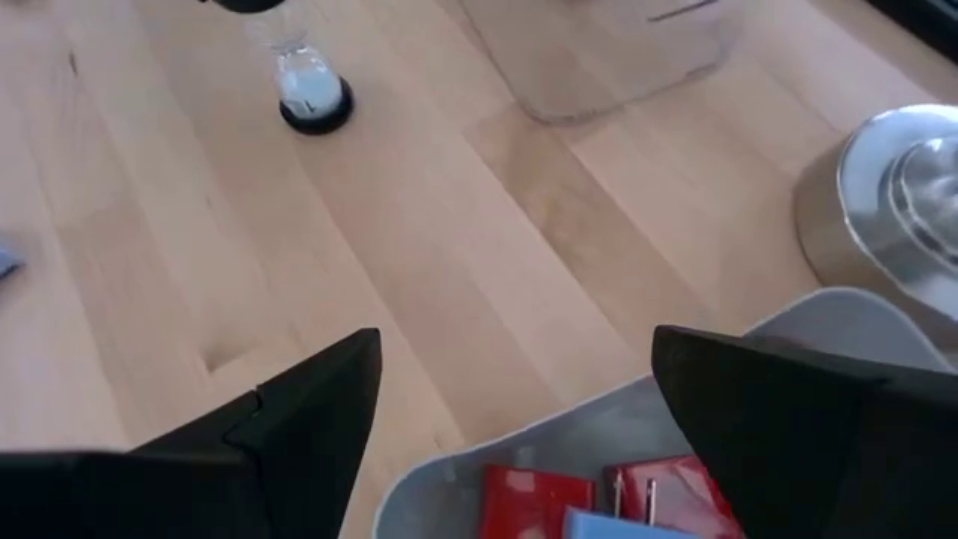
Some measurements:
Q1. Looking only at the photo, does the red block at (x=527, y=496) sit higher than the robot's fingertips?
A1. No.

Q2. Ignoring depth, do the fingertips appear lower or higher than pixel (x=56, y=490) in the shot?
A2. Higher.

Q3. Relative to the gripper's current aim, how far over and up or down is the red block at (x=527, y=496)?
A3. 9 mm to the right, 97 mm down.

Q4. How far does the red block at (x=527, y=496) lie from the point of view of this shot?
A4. 191 mm.

